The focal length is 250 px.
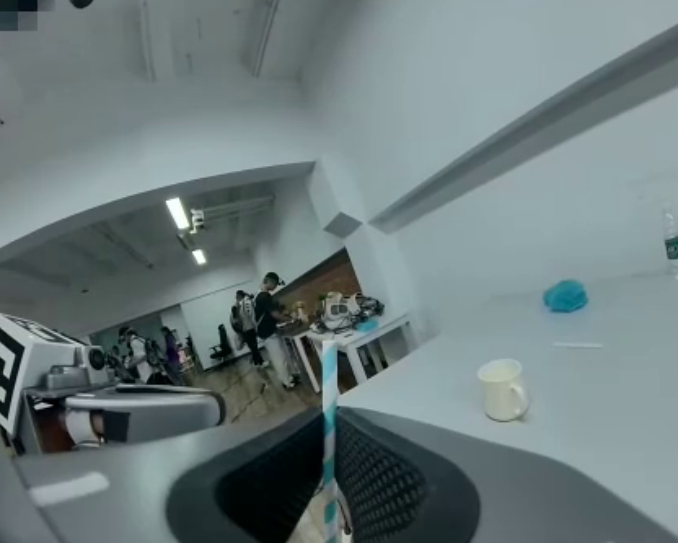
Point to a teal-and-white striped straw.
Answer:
(330,481)

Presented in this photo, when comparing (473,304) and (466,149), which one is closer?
(466,149)

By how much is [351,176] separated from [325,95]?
784 millimetres

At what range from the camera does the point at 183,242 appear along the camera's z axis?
4.10 metres

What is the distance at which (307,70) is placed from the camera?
6.575 feet

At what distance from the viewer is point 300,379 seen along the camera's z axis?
313.9 cm

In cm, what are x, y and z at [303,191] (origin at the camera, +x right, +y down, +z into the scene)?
(-42.5, -98.3, 294.0)

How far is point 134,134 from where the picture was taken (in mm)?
1385

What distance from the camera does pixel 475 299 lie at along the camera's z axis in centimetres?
144.0

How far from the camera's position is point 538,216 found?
0.99 meters

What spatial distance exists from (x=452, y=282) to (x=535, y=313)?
0.84m

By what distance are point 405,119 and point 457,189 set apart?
52.1 cm

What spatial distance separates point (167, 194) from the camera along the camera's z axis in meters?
1.52

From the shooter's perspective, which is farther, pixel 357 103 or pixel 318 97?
pixel 318 97

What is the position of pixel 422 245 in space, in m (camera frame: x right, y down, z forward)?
(0.604, -0.192, 1.725)

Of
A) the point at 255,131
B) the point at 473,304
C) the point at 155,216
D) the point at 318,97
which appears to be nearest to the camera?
the point at 473,304

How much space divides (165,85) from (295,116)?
1177mm

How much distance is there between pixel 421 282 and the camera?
1836 mm
